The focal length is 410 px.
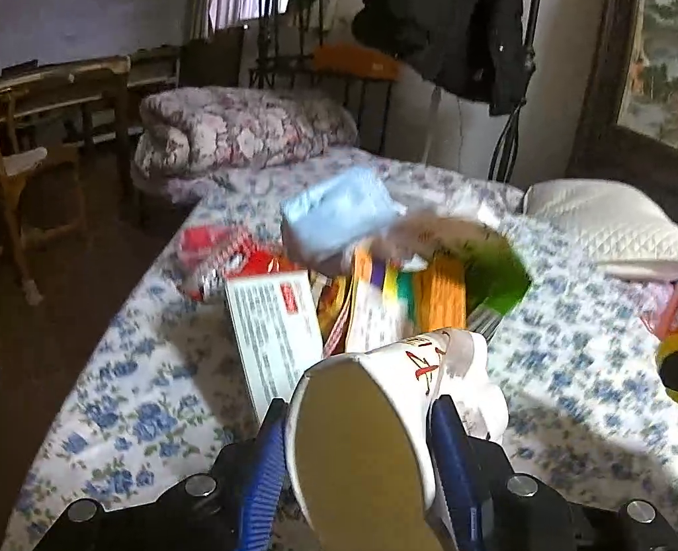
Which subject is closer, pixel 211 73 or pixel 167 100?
pixel 167 100

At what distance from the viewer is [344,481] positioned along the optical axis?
0.099 metres

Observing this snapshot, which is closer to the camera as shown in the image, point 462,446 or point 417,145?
point 462,446

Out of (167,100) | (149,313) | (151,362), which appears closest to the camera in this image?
(151,362)

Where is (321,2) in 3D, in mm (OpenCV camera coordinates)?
(-116, -1504, 1877)

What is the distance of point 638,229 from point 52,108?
2118 millimetres

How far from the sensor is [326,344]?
21.7 centimetres

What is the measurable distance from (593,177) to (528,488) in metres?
1.414

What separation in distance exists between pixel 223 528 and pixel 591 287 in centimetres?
43.0

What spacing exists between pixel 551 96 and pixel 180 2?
3063 mm

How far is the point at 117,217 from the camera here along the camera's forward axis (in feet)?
5.393

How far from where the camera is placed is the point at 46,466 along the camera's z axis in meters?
0.157

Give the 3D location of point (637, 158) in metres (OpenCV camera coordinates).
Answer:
(0.967, -0.408, 1.038)

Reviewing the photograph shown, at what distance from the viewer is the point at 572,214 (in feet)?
2.560

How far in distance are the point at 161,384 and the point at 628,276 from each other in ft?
2.316

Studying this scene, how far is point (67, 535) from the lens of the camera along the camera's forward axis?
5.3cm

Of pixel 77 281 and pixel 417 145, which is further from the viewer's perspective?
pixel 417 145

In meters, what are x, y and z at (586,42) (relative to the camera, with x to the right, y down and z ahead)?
(0.882, -0.883, 1.112)

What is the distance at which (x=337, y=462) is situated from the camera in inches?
3.97

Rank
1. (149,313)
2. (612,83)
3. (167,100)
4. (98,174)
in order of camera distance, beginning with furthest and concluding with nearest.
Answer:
(98,174) → (167,100) → (612,83) → (149,313)

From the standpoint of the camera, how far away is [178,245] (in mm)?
329

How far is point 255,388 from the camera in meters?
0.178

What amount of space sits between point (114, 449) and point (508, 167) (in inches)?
61.42
